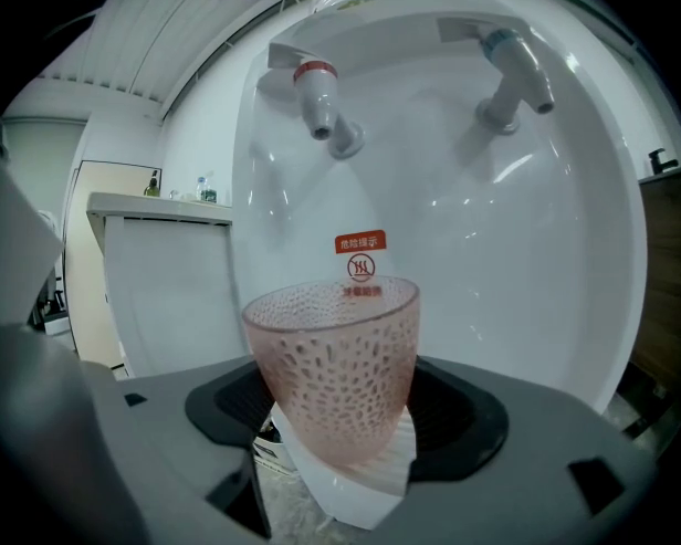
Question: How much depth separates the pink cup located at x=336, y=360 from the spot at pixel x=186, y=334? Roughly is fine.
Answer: 36 cm more distance.

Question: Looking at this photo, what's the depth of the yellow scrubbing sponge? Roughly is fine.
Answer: I don't see any yellow scrubbing sponge in this image.

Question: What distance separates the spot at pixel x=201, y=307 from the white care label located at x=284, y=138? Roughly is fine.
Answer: This photo doesn't show any white care label.

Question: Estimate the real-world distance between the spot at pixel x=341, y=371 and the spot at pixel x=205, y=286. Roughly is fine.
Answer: Roughly 63 cm.

